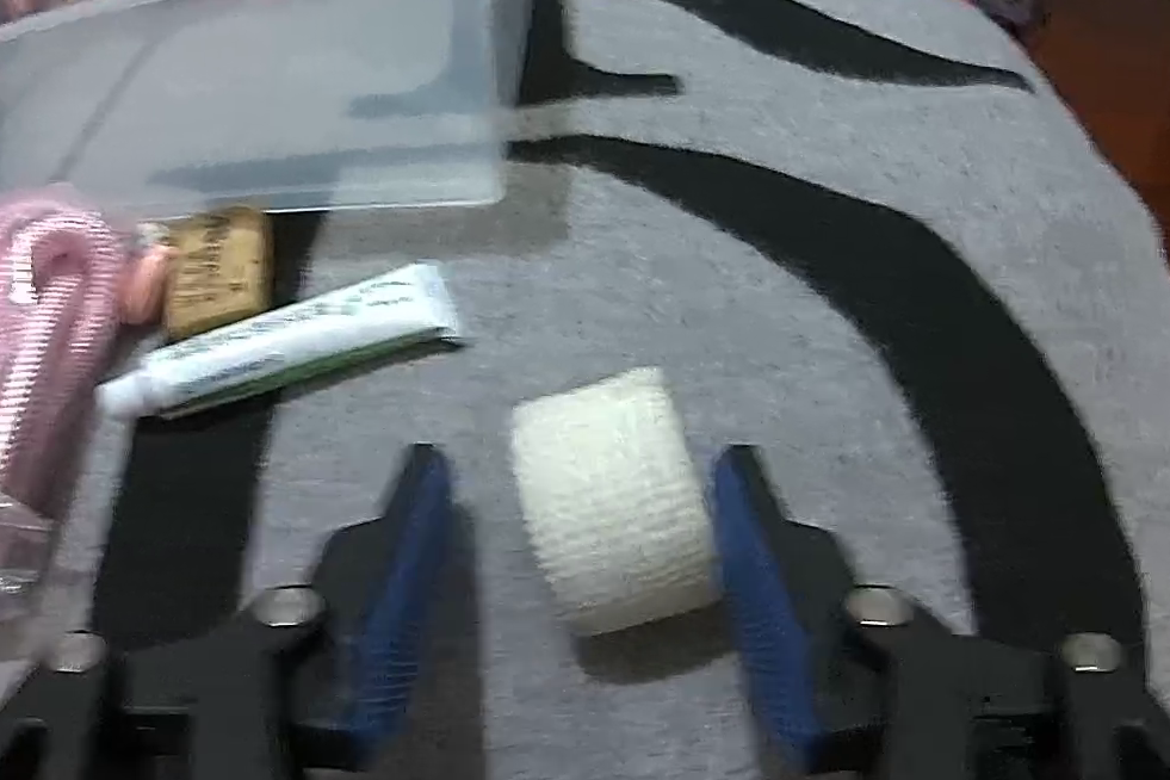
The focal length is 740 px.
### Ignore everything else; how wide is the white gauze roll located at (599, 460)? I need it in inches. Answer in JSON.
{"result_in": 1.0}

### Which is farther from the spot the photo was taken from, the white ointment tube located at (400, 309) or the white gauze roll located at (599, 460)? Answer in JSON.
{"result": "white ointment tube"}

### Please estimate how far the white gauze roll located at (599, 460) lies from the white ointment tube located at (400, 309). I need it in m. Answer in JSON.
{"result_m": 0.068}

